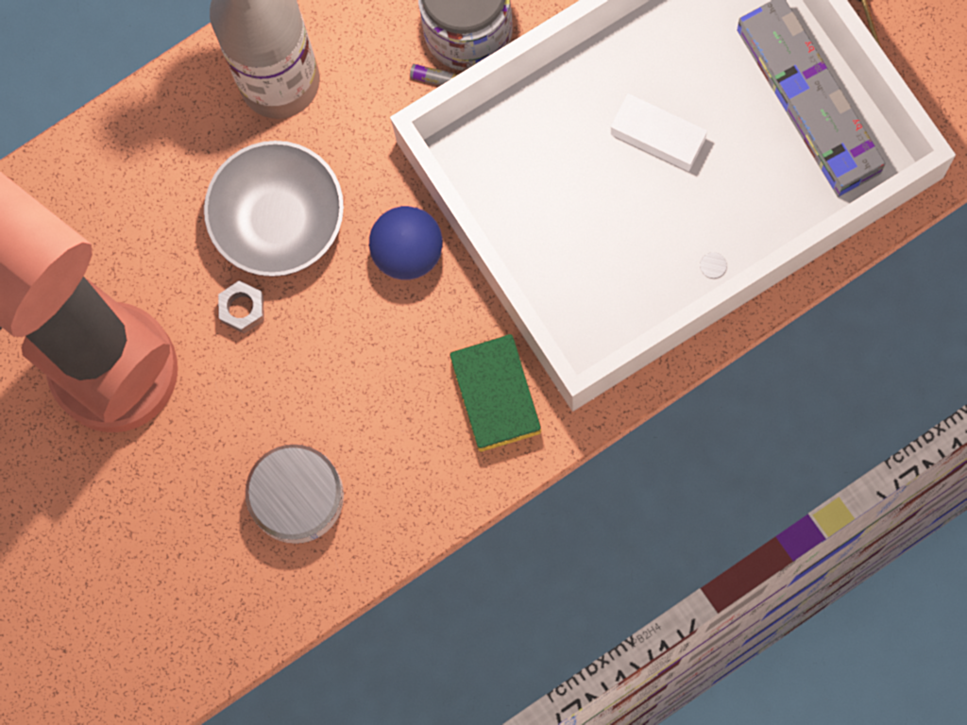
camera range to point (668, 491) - 10 feet
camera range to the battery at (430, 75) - 7 feet
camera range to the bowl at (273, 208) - 7 feet
